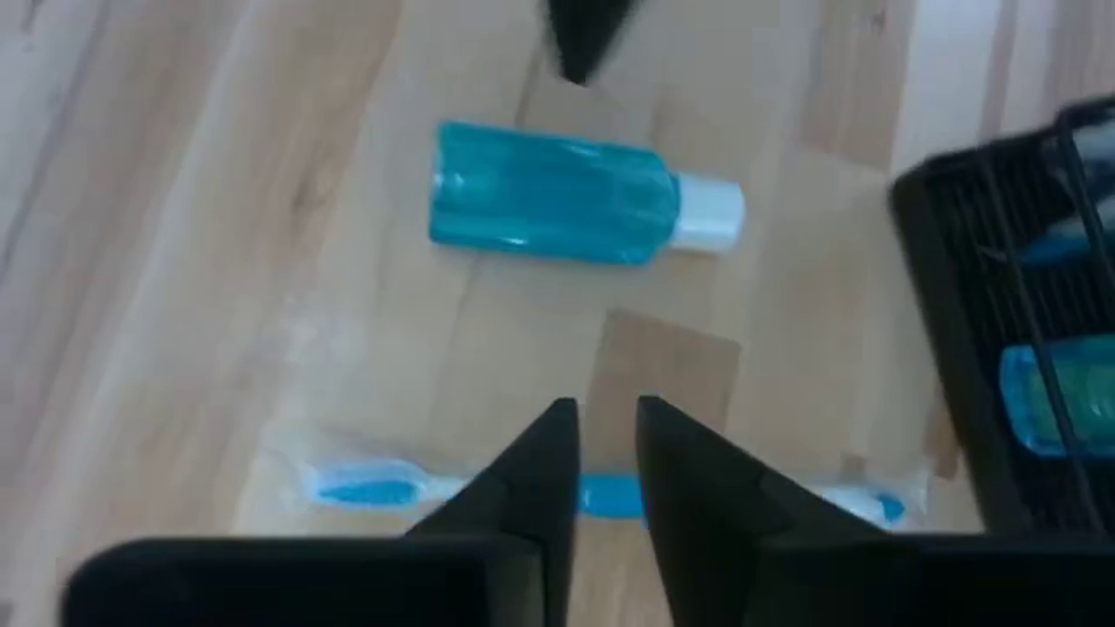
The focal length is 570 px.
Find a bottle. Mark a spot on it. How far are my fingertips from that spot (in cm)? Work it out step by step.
Where the fingertips would meet: at (613, 417), depth ≈ 11.0 cm
Bottle: at (540, 194), depth ≈ 15.8 cm
Ahead = object depth − fingertip depth = 15.8 − 11.0 = 4.8 cm
Right of the fingertips ≈ -1.6 cm
Down from the fingertips ≈ -5.4 cm
Distance = √(ahead² + right² + down²) = √(4.8² + (-1.6)² + (-5.4)²) = 7.4 cm
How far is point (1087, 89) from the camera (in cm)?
22.4
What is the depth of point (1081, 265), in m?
0.174
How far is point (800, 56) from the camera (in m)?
0.202
